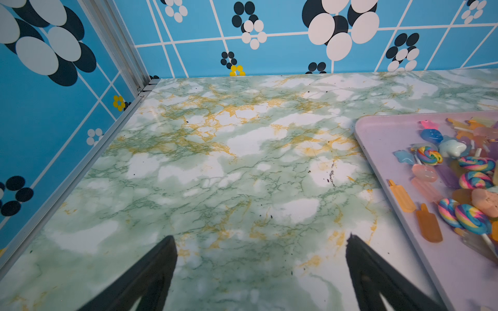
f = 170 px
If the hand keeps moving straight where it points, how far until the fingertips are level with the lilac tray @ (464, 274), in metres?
Roughly 0.022 m.
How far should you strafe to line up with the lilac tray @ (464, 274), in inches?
Right 6.9 in.
